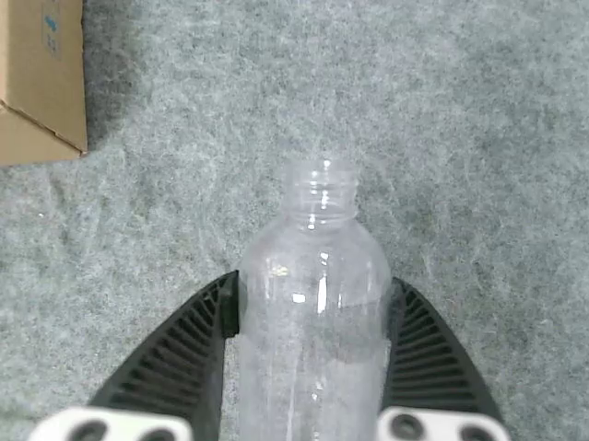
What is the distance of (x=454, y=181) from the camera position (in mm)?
182

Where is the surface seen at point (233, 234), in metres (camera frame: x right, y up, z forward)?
(-0.027, -0.006, 0.182)

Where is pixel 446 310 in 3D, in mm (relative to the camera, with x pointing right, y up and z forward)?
(64, -38, 174)

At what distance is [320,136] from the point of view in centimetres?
18.7

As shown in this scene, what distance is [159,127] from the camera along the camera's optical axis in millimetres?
191

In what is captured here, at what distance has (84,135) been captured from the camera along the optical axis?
185 millimetres

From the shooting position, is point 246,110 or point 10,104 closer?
point 10,104

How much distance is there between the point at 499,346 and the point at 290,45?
161mm

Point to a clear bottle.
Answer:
(317, 305)

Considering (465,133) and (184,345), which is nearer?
(184,345)

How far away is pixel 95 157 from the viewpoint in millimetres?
189

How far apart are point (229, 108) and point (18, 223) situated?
4.16 inches

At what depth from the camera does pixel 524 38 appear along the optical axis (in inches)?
7.50

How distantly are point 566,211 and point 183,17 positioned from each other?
0.195 m

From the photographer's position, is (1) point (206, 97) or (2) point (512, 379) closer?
(2) point (512, 379)

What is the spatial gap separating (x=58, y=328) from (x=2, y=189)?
68 mm

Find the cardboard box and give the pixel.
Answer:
[41, 74]

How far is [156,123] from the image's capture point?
19.1 cm

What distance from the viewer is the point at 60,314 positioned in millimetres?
180
